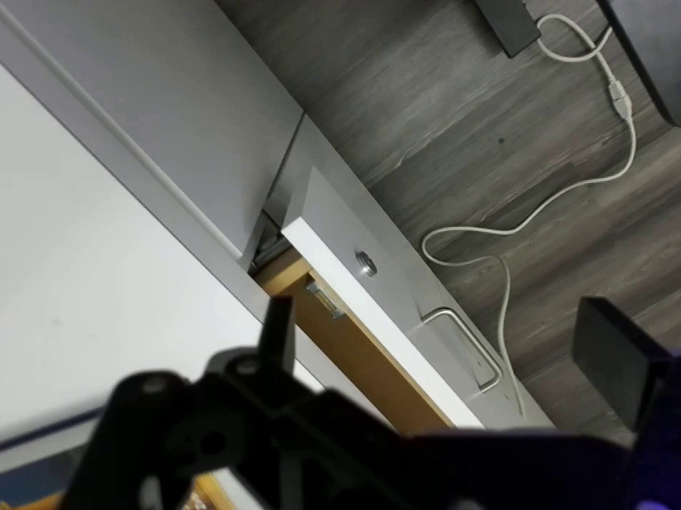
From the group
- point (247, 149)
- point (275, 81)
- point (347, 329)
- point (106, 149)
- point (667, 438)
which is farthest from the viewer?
point (275, 81)

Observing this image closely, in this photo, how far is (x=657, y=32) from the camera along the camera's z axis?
0.387m

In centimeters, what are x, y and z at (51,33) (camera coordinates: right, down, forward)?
(-19.1, -14.6, 34.2)

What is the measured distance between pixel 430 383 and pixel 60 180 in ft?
1.049

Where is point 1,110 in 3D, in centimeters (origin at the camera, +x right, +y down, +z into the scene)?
(-18.6, -7.9, 28.4)

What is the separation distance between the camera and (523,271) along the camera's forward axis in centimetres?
130.3

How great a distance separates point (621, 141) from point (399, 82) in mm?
522

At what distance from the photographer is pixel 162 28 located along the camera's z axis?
1.827 ft

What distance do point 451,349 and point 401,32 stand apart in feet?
2.544

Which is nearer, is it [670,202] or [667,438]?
[667,438]

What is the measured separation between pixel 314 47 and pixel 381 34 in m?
0.141

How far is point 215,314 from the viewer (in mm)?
339

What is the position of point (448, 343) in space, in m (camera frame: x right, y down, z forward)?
(0.109, 0.090, 0.524)

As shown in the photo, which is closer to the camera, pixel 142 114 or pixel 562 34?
pixel 142 114

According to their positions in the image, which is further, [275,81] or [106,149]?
[275,81]

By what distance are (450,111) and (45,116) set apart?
3.176ft

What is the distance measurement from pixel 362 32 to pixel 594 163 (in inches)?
23.75

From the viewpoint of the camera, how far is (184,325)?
342mm

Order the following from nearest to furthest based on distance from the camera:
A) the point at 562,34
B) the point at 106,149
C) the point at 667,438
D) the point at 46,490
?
the point at 667,438, the point at 106,149, the point at 46,490, the point at 562,34

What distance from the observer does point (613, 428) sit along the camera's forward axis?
1.534 metres

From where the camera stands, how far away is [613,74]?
1111 mm

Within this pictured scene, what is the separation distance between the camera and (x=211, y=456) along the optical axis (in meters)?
0.115

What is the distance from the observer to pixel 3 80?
27.7 centimetres
